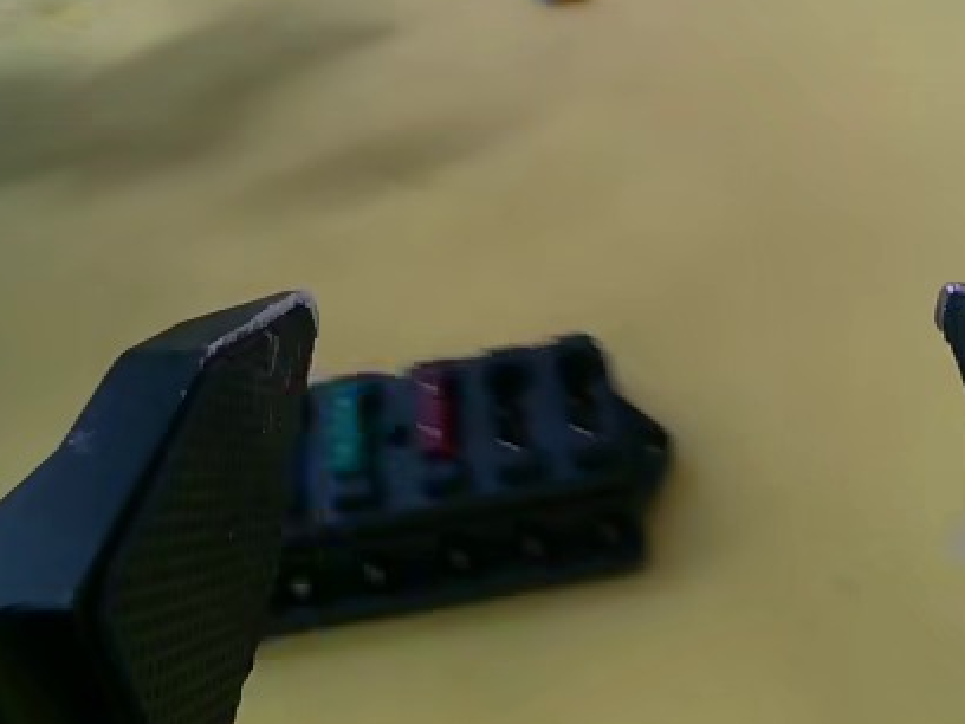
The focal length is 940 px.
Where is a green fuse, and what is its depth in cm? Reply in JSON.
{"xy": [344, 422], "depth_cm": 19.4}
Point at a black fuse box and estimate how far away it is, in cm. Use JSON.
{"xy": [490, 474], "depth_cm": 19.1}
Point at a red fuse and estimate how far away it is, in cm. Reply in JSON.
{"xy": [434, 398], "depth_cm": 19.8}
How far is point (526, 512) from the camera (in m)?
0.193
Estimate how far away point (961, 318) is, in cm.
10.3
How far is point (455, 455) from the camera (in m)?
0.192
